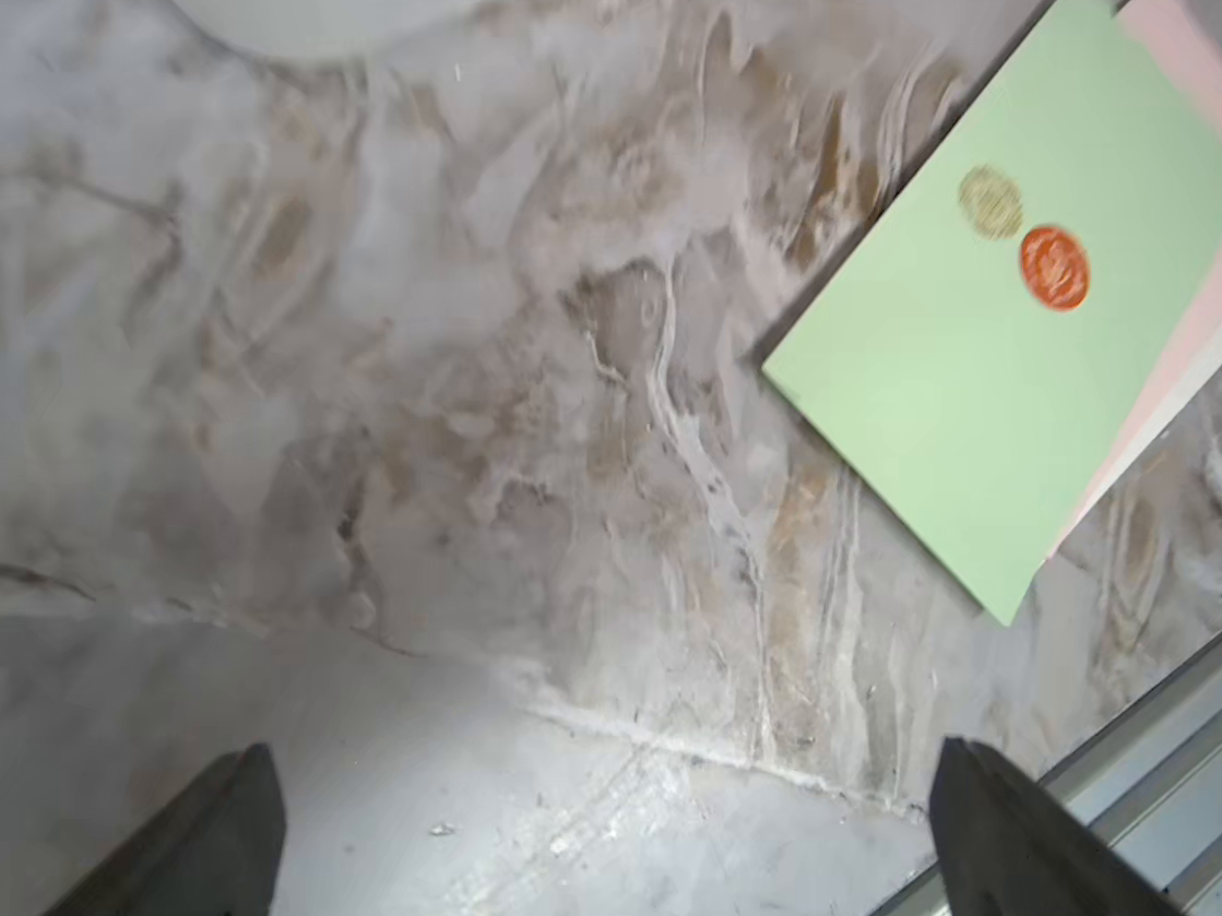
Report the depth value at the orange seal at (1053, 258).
Close to 28 centimeters.
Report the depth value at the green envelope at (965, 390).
Close to 26 centimeters.
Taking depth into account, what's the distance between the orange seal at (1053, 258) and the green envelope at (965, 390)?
7 centimeters
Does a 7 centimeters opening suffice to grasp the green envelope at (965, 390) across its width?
nope
